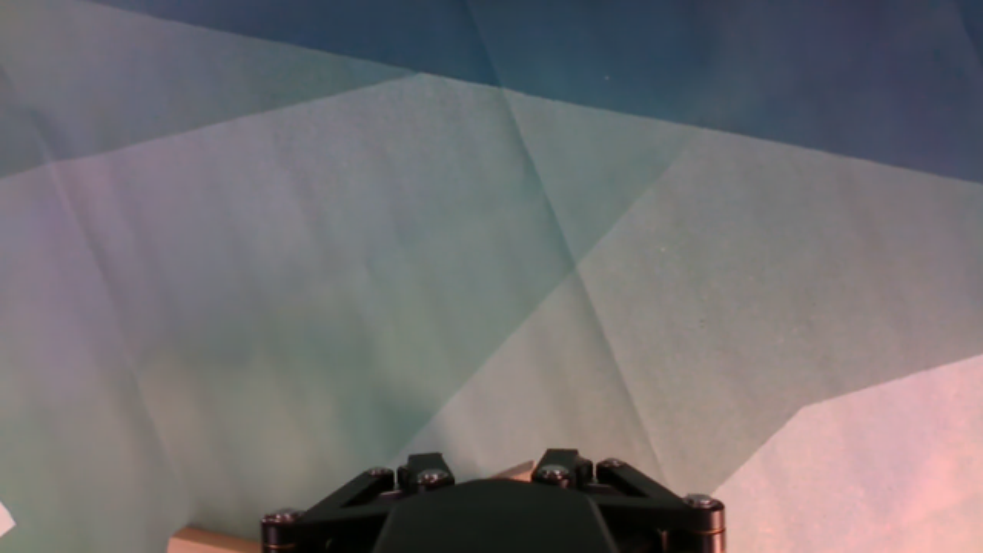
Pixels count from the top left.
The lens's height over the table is three hundred twenty-eight millimetres.
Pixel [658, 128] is zero millimetres above the table.
